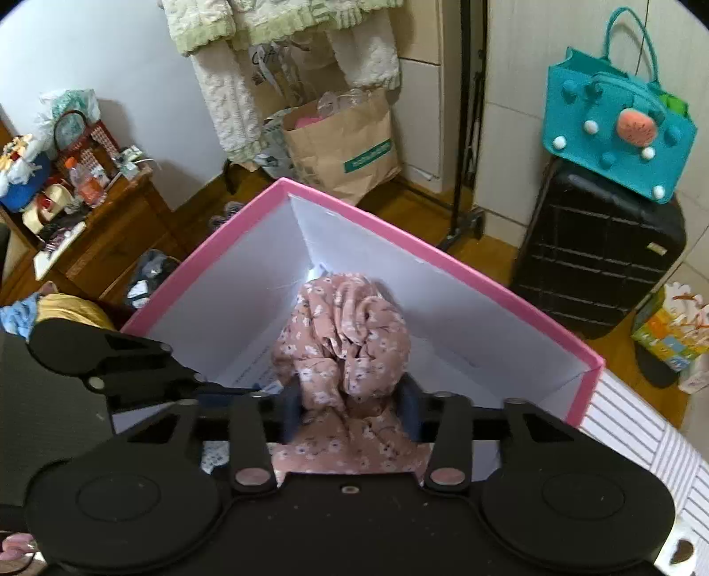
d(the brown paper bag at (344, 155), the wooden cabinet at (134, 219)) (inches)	24.6
